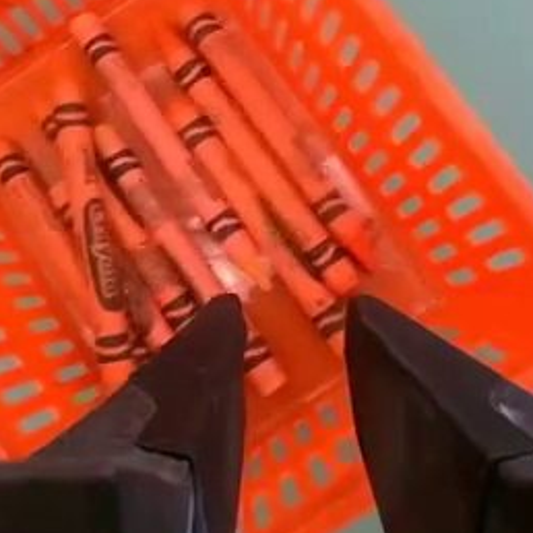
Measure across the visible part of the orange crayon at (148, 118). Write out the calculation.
Actual span ≈ 9.6 cm
Edges: (76, 16), (269, 287)
Apparent span = √((269 − 76)² + (287 − 16)²) = 333 px
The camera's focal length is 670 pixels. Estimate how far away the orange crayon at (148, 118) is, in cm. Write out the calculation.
Distance = focal length × actual span / apparent span = 670 × 9.6 / 333 = 19.3 cm
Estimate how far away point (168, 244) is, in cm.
18.2
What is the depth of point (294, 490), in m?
0.15
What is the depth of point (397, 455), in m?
0.08
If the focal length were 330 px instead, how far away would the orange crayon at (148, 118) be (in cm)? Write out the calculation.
Distance = focal length × actual span / apparent span = 330 × 9.6 / 333 = 9.5 cm
